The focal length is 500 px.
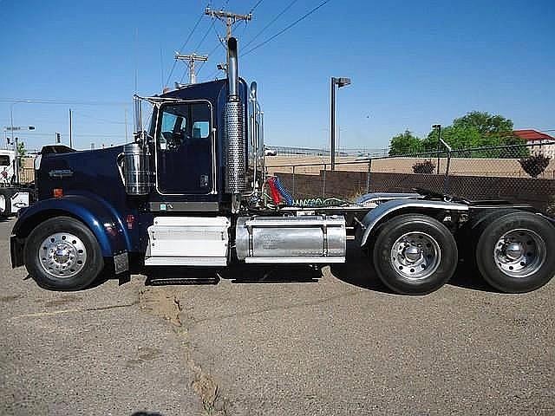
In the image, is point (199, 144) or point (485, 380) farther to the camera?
point (199, 144)

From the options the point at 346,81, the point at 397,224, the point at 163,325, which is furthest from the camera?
the point at 346,81

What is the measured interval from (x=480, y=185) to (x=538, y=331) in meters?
7.40

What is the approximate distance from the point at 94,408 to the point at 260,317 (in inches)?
89.5

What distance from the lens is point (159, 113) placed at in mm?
6738

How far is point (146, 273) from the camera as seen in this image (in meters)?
7.64

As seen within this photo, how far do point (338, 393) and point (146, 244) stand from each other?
154 inches

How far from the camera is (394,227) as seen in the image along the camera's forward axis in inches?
247

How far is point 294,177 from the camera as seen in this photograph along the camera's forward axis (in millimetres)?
20312

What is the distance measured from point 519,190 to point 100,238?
8629mm

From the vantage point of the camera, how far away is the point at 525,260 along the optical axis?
6371 millimetres

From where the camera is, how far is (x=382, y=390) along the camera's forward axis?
379 centimetres

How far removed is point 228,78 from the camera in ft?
21.1

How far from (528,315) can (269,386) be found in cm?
328

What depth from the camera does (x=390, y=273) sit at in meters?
6.26

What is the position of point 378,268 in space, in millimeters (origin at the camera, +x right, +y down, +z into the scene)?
(1283, 765, 6289)

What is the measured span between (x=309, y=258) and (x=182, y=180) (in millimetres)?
2014

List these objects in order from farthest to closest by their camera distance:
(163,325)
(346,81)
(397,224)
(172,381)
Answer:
1. (346,81)
2. (397,224)
3. (163,325)
4. (172,381)

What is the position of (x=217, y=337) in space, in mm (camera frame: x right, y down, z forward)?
(-598, 1285, 4910)

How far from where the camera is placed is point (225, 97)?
6.60 meters

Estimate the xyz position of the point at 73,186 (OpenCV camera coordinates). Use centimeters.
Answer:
(-289, -30, 701)

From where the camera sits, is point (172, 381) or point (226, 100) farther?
point (226, 100)

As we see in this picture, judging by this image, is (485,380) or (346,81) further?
(346,81)
